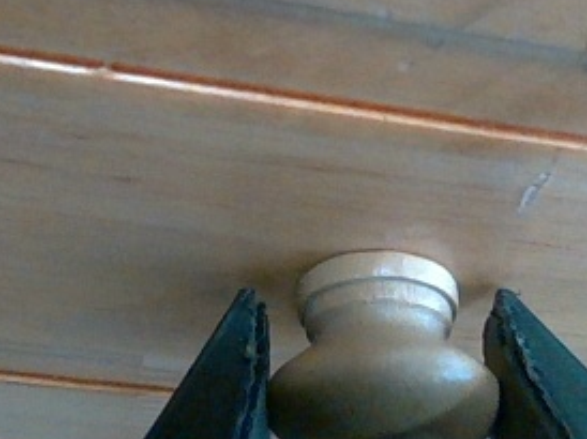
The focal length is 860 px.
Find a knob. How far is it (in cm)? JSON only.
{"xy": [384, 401], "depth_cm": 8.3}
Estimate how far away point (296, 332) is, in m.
0.11
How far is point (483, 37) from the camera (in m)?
0.07
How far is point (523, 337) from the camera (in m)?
0.09
